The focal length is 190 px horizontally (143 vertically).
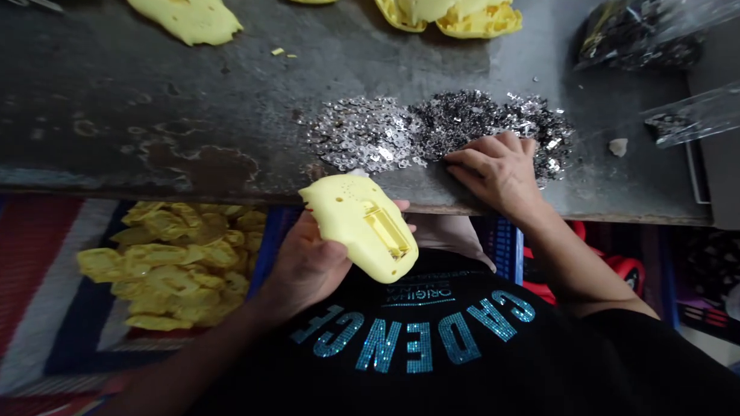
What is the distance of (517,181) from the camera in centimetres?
15.7

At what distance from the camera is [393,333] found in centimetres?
15.1

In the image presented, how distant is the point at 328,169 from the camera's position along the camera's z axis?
25.0 cm

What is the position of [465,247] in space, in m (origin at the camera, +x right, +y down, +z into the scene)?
(0.176, 0.102, 0.337)

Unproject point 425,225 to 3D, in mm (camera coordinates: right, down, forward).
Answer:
(111, 47, 386)

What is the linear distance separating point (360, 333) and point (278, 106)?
310mm

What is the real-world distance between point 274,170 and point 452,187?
20.2 cm

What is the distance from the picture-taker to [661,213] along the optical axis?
0.614ft

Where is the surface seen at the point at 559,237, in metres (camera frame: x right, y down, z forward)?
(0.206, 0.045, 0.163)

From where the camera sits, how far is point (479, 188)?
0.193 metres

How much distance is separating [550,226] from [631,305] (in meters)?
0.139

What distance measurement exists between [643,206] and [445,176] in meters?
0.350

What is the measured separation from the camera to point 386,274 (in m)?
0.151

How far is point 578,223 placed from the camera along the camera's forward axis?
0.489 m

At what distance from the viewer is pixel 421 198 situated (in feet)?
0.766

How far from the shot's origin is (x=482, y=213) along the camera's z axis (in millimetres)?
220

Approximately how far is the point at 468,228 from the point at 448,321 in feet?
0.902

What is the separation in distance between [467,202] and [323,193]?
16.9 centimetres
